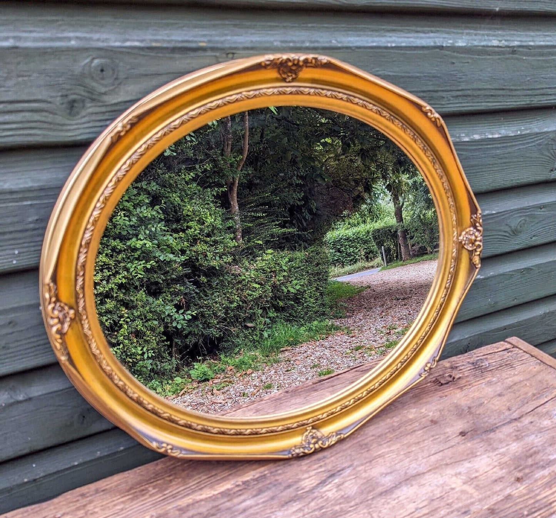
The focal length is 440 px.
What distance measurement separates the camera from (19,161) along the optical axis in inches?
29.5

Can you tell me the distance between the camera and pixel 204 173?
2.64 feet

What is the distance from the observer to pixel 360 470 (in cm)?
86

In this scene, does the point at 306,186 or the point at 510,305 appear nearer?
the point at 306,186

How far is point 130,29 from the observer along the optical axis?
0.78 meters

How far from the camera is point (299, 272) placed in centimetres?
90

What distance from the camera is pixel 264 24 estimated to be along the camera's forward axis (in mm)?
863

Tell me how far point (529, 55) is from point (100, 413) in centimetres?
131

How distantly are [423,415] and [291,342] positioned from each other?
1.17 feet

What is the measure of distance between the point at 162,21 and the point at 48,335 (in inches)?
23.1

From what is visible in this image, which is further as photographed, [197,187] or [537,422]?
[537,422]

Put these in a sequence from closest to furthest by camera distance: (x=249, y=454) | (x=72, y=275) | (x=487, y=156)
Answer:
(x=72, y=275)
(x=249, y=454)
(x=487, y=156)

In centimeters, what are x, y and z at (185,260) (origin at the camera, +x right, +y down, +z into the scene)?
(-17, 0, 80)

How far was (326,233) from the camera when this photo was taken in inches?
35.3

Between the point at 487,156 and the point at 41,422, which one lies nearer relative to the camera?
the point at 41,422

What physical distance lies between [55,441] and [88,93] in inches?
25.3

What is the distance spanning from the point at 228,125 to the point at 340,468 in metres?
0.70

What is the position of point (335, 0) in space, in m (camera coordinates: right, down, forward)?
(0.12, -0.53, 0.90)

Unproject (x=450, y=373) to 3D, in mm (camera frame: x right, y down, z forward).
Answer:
(436, 290, 1110)

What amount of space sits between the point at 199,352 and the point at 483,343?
0.86 meters

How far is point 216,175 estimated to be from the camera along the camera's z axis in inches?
32.3

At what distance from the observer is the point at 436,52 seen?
1.02 metres

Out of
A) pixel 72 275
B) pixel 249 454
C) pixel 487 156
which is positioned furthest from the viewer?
pixel 487 156
